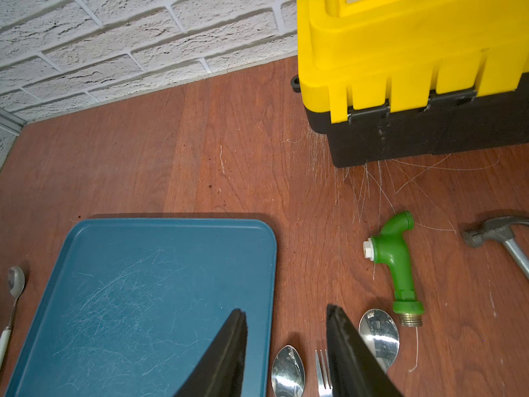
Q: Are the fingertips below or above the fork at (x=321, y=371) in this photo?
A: Above.
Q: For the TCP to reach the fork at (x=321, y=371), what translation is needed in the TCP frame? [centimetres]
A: 3.2 right, 16.0 down, 6.5 forward
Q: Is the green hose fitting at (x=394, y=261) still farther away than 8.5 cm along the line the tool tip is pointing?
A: Yes.
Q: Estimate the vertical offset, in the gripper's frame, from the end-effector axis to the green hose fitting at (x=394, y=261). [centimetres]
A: 6.5 down
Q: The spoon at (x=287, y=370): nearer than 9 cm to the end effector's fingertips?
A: No.
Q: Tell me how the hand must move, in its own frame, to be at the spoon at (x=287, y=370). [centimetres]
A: 0.3 left, 15.5 down, 6.3 forward
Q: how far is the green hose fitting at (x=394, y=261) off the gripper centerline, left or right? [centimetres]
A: 10.3 right
